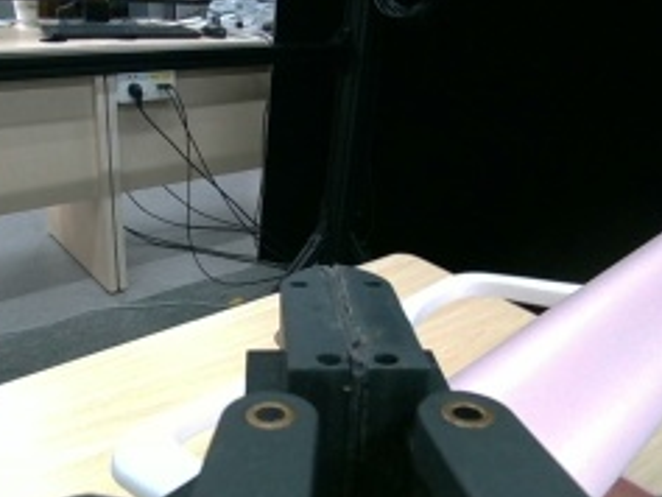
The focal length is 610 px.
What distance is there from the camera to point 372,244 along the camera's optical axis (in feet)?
5.238

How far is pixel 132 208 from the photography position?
7.208 feet

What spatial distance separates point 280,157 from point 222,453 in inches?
60.11

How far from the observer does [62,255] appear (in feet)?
6.436

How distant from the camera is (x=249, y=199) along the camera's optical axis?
2.208 m

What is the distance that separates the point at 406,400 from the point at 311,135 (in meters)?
1.478

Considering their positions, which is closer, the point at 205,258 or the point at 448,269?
the point at 448,269

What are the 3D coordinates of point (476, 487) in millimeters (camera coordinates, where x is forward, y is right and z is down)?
(59, 14, 23)

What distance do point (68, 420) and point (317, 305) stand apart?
0.432 metres

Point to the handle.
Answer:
(504,286)

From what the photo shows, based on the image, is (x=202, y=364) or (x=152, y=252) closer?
(x=202, y=364)

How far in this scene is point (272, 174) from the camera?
5.214 ft

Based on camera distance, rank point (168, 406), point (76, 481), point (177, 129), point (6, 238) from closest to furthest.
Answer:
point (76, 481) → point (168, 406) → point (177, 129) → point (6, 238)

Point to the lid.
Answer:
(643, 319)

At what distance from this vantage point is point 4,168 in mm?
1447

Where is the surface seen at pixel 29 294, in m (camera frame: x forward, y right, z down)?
(1.731, -0.900, 0.137)

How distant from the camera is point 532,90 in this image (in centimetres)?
121.5

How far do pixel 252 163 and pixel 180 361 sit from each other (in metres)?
1.428

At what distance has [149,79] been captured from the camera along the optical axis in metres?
1.574
